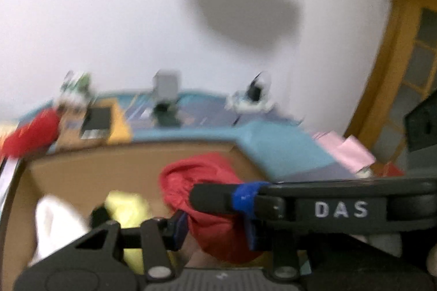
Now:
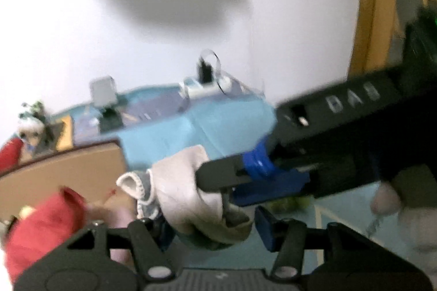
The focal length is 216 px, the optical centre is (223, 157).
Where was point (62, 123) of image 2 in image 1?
[113, 108]
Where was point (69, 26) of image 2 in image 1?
[142, 8]
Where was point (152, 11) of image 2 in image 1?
[222, 21]
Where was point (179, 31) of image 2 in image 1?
[239, 46]
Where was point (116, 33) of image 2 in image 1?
[185, 31]
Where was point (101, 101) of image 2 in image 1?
[165, 96]
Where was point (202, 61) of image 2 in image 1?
[255, 80]
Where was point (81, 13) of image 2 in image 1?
out of view
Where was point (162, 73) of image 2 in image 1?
[214, 82]
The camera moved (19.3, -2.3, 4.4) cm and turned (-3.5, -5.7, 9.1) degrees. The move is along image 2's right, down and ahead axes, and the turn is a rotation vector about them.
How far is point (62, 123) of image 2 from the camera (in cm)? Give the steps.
Same point in image 1: (113, 108)
Lens distortion: too large to triangulate
Estimated depth: about 49.6 cm
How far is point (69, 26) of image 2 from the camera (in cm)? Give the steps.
Same point in image 1: (142, 8)
Lens distortion: too large to triangulate
Estimated depth: about 39.8 cm
